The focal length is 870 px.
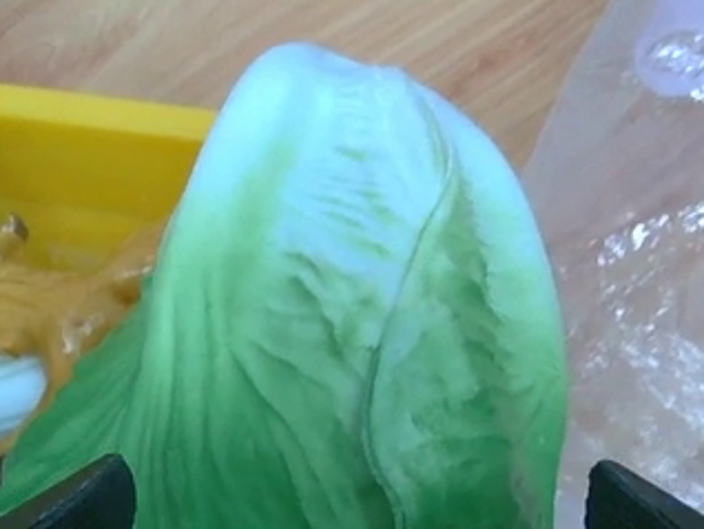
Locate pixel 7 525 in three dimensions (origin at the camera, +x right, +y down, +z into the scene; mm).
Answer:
(-43, 33, 105)

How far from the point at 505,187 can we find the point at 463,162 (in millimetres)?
16

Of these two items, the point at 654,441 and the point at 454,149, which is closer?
the point at 454,149

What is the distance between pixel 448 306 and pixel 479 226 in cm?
2.9

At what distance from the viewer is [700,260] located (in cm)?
32.8

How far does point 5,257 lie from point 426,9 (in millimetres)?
200

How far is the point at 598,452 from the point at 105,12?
260mm

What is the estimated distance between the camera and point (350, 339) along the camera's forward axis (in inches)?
6.30

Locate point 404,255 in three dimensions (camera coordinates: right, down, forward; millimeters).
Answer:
(10, -1, 172)

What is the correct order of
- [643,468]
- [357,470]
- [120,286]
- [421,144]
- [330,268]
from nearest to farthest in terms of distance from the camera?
[357,470]
[330,268]
[421,144]
[120,286]
[643,468]

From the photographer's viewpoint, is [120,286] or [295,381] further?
[120,286]

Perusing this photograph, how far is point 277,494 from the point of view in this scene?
0.15m

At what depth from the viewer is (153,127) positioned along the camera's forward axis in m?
0.28

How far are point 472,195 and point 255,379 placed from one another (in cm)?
6.8

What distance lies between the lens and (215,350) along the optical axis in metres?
0.16

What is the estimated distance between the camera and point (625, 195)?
337mm

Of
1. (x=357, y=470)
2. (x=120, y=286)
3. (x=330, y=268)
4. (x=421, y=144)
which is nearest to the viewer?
(x=357, y=470)

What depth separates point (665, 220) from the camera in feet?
1.09

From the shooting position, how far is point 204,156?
0.605ft

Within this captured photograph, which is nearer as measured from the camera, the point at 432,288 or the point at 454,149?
the point at 432,288

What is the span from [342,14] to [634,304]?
0.542ft

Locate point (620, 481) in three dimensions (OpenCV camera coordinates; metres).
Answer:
(0.041, 0.033, 0.129)

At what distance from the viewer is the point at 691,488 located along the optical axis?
0.30 metres
